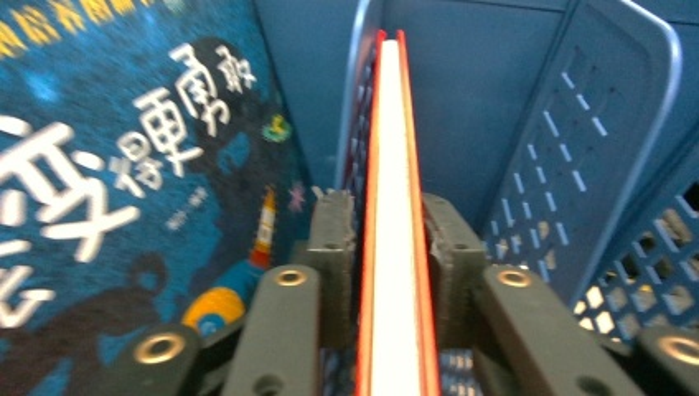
Tell me the distance between the camera and the spot at pixel 83,362. A rough figure will do.
10 cm

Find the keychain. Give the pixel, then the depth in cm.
I don't see a keychain.

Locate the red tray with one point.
This image doesn't seem to have a red tray in it.

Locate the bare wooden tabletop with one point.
I can't see the bare wooden tabletop here.

Which one is less deep in the scene, the spot at pixel 206,207 or the blue-covered book located at 124,165?
the blue-covered book located at 124,165

